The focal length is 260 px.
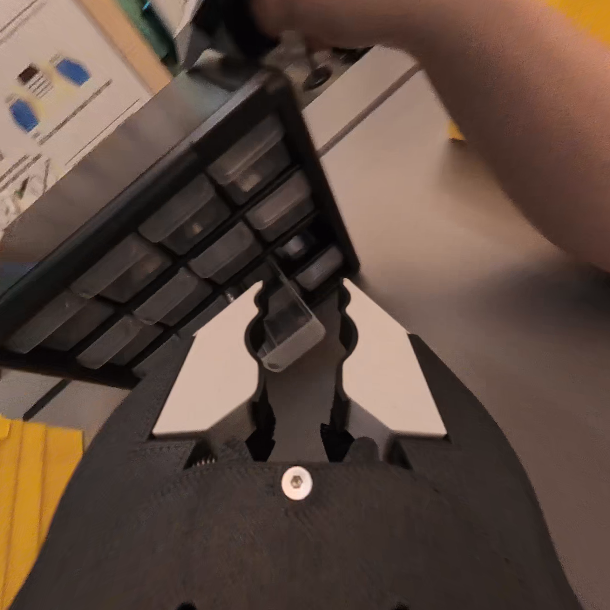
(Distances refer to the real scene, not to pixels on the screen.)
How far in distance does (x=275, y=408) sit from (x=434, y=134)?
430mm

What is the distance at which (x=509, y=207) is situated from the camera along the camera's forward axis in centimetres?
27.7

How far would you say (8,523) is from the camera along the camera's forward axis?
259 millimetres

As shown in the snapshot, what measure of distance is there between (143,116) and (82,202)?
0.097 metres

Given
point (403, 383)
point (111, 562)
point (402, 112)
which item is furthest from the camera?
point (402, 112)

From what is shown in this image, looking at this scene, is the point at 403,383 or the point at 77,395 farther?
the point at 77,395

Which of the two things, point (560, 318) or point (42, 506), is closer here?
point (560, 318)

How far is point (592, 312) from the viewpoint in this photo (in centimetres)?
21.0

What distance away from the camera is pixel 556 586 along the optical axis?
0.041 metres

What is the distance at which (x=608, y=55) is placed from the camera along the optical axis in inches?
5.28

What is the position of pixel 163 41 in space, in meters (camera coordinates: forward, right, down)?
(4.761, -2.639, -4.903)

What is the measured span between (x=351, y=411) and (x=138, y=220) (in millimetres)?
165

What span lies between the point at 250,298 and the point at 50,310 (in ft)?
0.492

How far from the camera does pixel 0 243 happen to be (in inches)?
8.76

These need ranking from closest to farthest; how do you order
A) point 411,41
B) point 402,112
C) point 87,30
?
1. point 411,41
2. point 87,30
3. point 402,112

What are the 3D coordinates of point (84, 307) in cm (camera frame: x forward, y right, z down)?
(18.6, -16.0, 0.2)

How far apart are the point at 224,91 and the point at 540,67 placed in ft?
0.588

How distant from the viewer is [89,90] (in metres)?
0.298

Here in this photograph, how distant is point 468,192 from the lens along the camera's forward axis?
1.002 ft

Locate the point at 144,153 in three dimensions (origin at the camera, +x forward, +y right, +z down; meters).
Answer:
(0.169, -0.106, -0.100)

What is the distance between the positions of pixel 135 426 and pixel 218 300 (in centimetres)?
18.5

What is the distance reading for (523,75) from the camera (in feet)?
0.465

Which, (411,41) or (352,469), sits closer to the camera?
(352,469)
